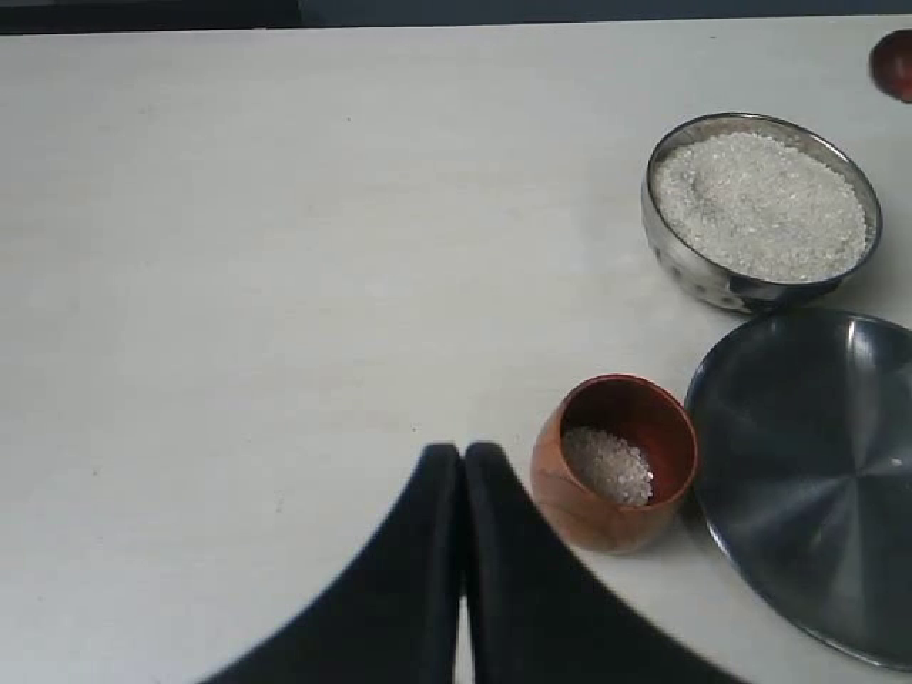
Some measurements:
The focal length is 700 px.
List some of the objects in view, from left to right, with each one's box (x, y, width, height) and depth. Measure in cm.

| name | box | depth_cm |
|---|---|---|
| terracotta cup | [532, 375, 166, 178] | 35.5 |
| stainless steel bowl | [641, 113, 241, 199] | 40.7 |

